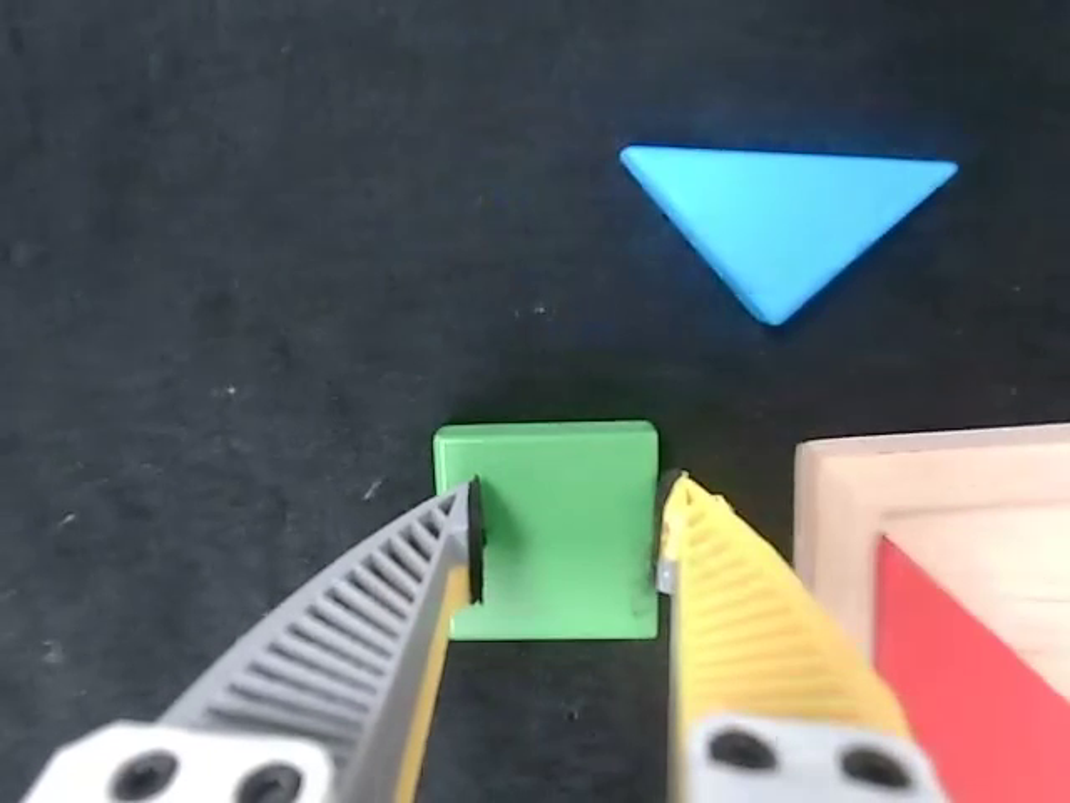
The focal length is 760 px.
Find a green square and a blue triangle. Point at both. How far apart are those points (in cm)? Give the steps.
Green square: pixel (560, 477), depth ≈ 11.6 cm
Blue triangle: pixel (786, 208), depth ≈ 10.7 cm
Offset across the image ≈ 5.0 cm
Depth offset = 11.6 − 10.7 = 0.9 cm
Distance = √(offset across the image² + depth offset²) = √(5.0² + 0.9²) = 5.1 cm
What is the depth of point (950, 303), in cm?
11.6
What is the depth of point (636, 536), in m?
0.12
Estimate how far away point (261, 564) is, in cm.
12.8
